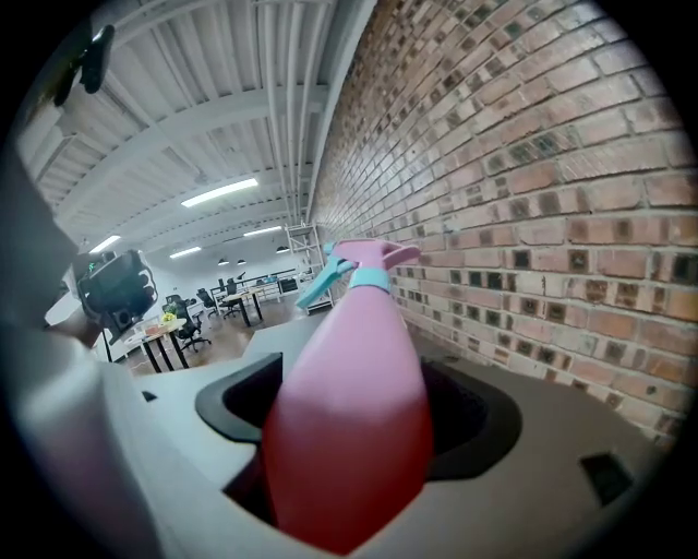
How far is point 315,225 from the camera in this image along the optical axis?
136.99 inches

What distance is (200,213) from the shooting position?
3284 millimetres

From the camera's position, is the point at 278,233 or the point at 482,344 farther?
the point at 278,233

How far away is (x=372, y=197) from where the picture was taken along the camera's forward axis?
3.052ft

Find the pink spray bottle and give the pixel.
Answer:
(347, 326)

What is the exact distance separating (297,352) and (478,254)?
2.687 feet

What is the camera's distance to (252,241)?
15.331 feet

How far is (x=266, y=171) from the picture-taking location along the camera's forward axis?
2635 millimetres

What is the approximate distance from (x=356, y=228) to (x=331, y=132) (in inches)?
39.57

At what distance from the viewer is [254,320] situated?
3.85 metres

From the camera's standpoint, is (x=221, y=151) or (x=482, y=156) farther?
(x=221, y=151)

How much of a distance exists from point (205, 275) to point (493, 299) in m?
6.65

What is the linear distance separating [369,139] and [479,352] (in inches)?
44.52

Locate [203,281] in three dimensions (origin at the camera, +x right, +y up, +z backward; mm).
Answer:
(-4938, -249, -4494)

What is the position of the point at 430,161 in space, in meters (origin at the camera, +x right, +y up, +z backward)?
(0.283, 0.394, -0.474)

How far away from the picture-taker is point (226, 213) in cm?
383.6

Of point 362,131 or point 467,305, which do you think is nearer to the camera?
point 467,305

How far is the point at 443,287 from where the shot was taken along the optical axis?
58.3cm
